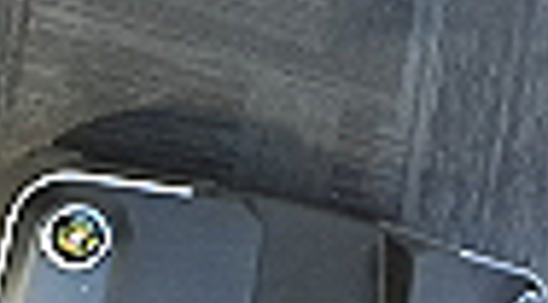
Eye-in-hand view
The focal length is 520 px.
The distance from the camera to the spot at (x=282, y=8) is 33.3in.
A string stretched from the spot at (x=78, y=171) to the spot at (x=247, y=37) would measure 17.1in.
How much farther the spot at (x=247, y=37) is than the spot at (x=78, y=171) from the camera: 14.5in.
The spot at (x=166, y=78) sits 29.8in from the camera.
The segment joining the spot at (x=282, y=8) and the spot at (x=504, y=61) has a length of 18.9in.
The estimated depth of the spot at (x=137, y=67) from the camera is 29.1in.
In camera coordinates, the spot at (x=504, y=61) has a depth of 41.6in.
